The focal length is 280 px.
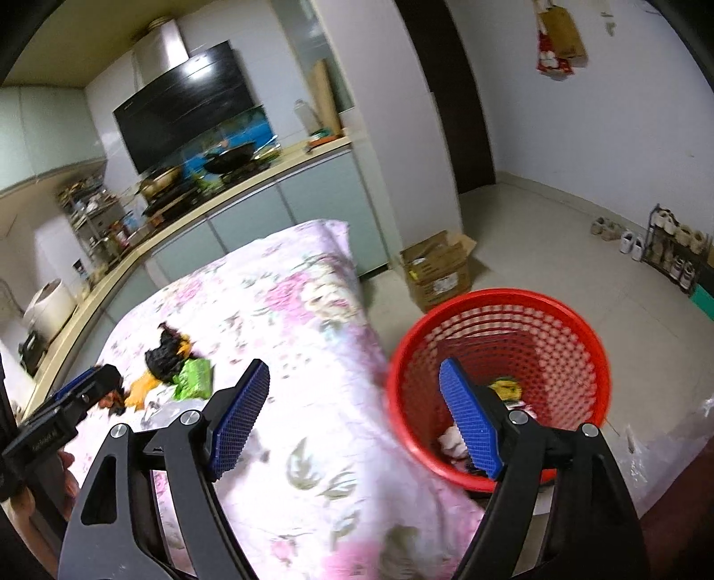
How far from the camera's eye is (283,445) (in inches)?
7.67

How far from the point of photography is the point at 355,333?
28.9 cm

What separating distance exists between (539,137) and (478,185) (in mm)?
759

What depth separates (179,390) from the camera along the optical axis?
0.26 m

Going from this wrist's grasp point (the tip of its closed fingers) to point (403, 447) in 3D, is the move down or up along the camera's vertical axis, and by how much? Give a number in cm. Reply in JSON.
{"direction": "down", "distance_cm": 7.9}

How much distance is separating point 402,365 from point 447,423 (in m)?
0.16

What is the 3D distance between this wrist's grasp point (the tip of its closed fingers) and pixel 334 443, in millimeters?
96

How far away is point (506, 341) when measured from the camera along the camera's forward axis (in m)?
0.29

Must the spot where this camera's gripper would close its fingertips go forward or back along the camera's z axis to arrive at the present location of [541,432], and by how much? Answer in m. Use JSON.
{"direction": "back", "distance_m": 0.070}

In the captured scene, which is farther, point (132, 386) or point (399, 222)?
point (399, 222)

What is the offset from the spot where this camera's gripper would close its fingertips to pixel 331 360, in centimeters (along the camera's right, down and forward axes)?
(-2.3, 2.6, 12.2)

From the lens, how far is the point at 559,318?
0.728ft

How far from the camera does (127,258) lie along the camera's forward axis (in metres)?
0.97

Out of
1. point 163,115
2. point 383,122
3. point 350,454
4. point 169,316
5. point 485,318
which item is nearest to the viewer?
point 350,454

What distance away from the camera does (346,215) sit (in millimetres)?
1315

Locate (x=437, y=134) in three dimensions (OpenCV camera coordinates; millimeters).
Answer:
(340, -647, 953)

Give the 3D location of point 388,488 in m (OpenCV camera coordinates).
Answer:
(0.022, 0.132, 0.151)

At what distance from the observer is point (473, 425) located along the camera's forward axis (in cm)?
7.7

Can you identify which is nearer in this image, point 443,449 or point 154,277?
point 443,449

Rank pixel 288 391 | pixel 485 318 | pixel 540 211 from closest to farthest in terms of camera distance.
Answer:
pixel 288 391, pixel 485 318, pixel 540 211

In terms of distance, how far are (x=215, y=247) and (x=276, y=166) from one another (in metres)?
0.48

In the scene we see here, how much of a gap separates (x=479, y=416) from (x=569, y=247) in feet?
5.33

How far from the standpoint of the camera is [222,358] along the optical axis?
311mm

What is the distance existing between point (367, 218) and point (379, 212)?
98mm

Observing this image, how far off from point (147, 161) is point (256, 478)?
5.956 ft

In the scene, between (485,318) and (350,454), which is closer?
(350,454)

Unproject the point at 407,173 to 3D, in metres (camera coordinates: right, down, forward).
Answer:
(0.211, -0.480, 1.013)
